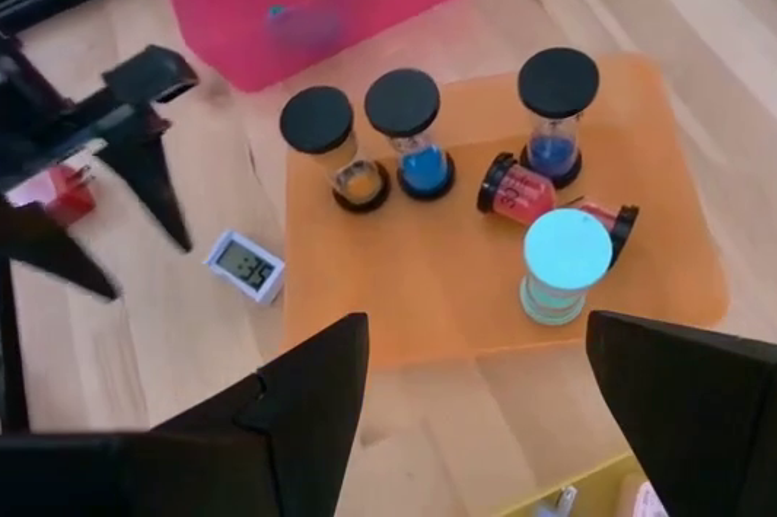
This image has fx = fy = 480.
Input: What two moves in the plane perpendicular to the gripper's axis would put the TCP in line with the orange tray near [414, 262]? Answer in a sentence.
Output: It's 2.9 cm to the left and 7.7 cm down in the gripper's frame.
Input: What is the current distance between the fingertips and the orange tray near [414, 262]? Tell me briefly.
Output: 24.9 cm in a straight line.
